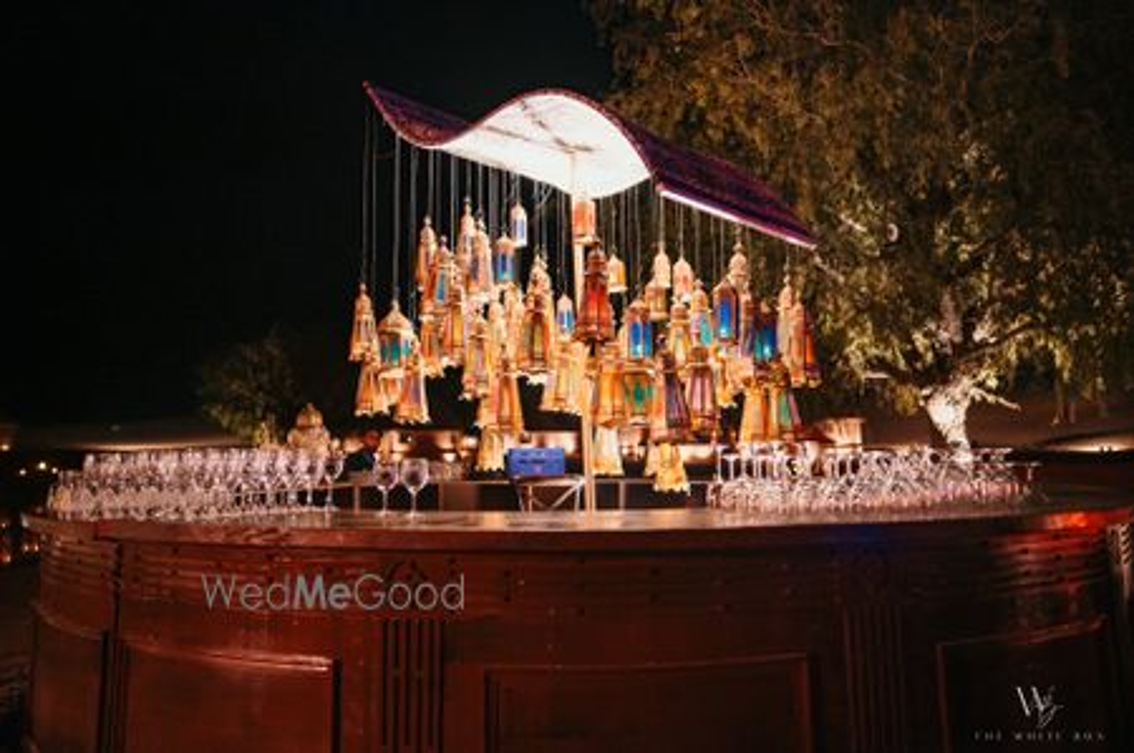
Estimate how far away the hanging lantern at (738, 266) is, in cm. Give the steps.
Opposite edges: (738, 241), (738, 290)
Actual size ≈ 37.7 cm
Apparent size = 290 - 241 = 49 px
Focal length ≈ 890 px
Distance = focal length * actual size / apparent size = 890 * 37.7 / 49 = 684.8 cm
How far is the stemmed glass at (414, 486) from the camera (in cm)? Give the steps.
Opposite edges: (414, 458), (414, 512)
Actual size ≈ 29.8 cm
Apparent size = 512 - 458 = 54 px
Distance = focal length * actual size / apparent size = 890 * 29.8 / 54 = 491.1 cm
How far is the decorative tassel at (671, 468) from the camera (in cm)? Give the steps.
Opposite edges: (668, 442), (668, 493)
Actual size ≈ 40.4 cm
Apparent size = 493 - 442 = 51 px
Distance = focal length * actual size / apparent size = 890 * 40.4 / 51 = 705.0 cm
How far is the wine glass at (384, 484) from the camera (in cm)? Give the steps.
Opposite edges: (385, 462), (385, 511)
Actual size ≈ 26.8 cm
Apparent size = 511 - 462 = 49 px
Distance = focal length * actual size / apparent size = 890 * 26.8 / 49 = 486.8 cm
